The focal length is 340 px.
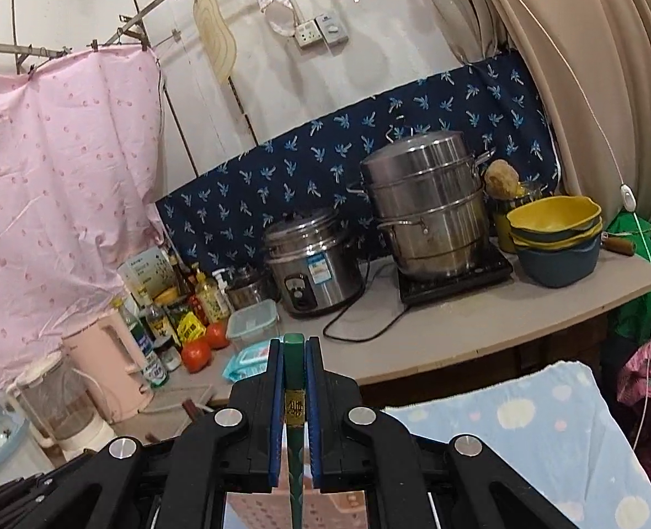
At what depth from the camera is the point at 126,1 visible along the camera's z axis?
3.379 feet

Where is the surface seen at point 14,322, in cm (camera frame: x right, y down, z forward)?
(-76.3, 14.4, 57.2)

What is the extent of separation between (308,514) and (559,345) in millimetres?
682

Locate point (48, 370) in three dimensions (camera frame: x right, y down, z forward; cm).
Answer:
(-55.4, 21.8, 49.7)

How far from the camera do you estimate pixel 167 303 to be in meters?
1.066

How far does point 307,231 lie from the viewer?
89.5cm

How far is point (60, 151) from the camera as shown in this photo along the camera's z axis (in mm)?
827

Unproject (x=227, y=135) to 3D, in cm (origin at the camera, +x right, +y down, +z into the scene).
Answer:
(-37.0, -50.1, 121.4)

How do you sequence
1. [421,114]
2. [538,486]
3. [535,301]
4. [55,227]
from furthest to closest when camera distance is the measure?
[421,114]
[55,227]
[535,301]
[538,486]

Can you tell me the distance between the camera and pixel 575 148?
79.4cm

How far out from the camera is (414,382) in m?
0.642

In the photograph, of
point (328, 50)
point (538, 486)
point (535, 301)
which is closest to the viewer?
point (538, 486)

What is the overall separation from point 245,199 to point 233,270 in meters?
0.307

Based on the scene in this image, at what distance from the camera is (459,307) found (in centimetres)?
72.4

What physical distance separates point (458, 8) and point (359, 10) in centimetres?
35.8

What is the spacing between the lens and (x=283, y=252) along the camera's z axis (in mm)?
915

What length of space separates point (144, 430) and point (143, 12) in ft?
4.529

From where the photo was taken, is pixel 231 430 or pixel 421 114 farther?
pixel 421 114

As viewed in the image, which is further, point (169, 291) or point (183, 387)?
point (169, 291)

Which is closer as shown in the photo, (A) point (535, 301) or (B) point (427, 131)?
(A) point (535, 301)

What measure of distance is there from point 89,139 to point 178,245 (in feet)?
1.851

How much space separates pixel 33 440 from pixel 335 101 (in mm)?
1282

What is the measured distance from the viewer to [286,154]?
3.589 ft
